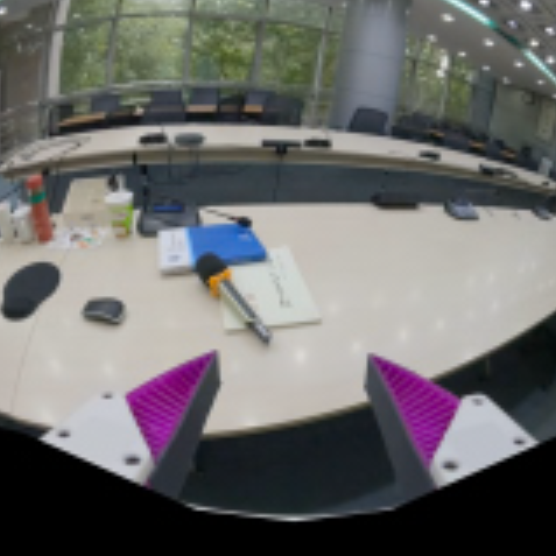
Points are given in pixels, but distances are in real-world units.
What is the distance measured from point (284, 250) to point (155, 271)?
1.202 ft

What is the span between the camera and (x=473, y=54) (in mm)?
4567

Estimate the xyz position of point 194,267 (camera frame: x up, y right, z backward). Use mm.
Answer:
(23, -203, -724)

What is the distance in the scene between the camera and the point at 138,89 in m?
4.152

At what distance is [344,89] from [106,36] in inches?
166.90

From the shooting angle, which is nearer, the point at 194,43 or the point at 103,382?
the point at 103,382

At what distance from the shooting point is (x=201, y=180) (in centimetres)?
295.8

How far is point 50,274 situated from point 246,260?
571 mm

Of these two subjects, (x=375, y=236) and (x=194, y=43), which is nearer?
(x=375, y=236)

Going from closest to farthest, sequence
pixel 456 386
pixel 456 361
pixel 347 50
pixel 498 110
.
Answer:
pixel 456 361, pixel 456 386, pixel 347 50, pixel 498 110

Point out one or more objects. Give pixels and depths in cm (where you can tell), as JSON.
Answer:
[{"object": "long pale table", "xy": [428, 274], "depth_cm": 87.6}, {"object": "dark oval mouse mat", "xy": [33, 288]}]

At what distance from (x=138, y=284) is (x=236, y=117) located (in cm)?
283.0

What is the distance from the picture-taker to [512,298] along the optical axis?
800 mm

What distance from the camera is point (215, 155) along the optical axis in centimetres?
189.1

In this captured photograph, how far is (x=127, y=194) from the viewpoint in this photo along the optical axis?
823 millimetres

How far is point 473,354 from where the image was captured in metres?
0.610

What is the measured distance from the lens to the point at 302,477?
1.124 metres

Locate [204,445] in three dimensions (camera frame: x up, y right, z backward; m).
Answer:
(-0.768, -0.337, -1.206)
